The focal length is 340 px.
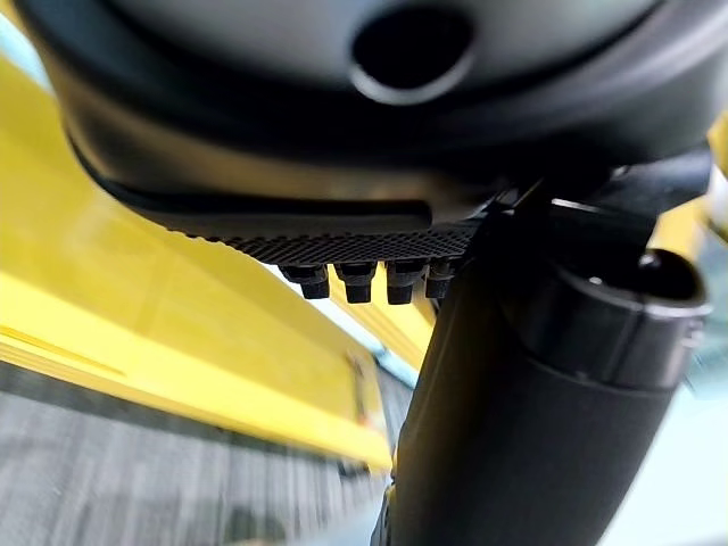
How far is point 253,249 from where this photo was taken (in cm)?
8.4

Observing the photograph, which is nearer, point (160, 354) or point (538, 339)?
point (538, 339)

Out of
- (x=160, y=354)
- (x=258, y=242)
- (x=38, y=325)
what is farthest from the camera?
(x=160, y=354)

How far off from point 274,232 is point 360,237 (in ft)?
0.062

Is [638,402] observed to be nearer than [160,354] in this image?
Yes

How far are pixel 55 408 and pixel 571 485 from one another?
2.442 ft

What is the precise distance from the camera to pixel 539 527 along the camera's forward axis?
0.068 meters

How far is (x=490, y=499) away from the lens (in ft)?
0.221

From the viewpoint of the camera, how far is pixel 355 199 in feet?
0.208

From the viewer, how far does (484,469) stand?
6.6 cm

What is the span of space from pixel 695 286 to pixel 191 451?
2.746 ft

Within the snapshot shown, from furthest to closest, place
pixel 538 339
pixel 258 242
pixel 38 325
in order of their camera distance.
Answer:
pixel 38 325 → pixel 258 242 → pixel 538 339

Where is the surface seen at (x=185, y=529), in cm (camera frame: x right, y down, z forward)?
(-35.5, 44.7, 64.1)

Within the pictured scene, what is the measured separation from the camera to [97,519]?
0.543 m

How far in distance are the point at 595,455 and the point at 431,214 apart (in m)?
0.052

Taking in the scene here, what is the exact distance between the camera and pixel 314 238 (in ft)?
0.265

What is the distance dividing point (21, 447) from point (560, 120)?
0.753 meters

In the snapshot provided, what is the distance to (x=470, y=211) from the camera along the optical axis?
64 millimetres

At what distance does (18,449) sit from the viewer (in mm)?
495

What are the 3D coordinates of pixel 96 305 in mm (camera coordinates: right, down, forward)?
(-428, 27, 527)

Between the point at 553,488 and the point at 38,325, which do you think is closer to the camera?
the point at 553,488

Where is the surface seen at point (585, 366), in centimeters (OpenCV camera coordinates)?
(3.3, 1.3, 5.6)
